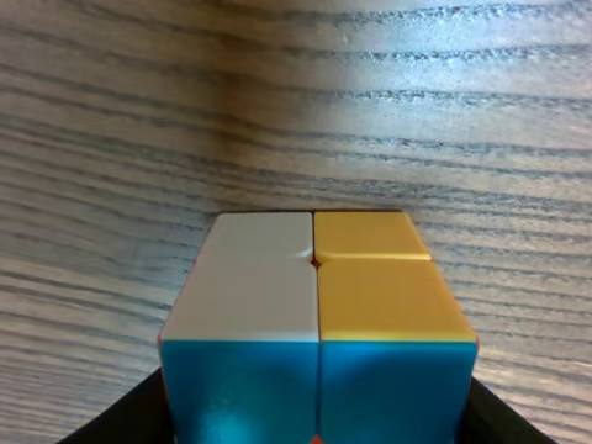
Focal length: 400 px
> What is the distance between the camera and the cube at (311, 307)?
I'd estimate 6.6 cm.
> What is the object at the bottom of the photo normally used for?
It looks like a twisty puzzle cube, which is normally used as a toy to be scrambled and solved by turning its sides.
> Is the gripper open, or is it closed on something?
It appears to be closed on the colourful object, with dark jaw-like parts visible on either side of it.
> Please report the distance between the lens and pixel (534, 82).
The camera is 8.9 cm from pixel (534, 82).
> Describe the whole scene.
A glossy 2x2-style puzzle cube with white, yellow and blue faces is at the bottom of the view, with dark parts on either side of it. Behind it is a grey-brown surface with a streaky wood-grain pattern. Light reflects off the surface at the upper right, and there is a blurry brownish patch near the top.
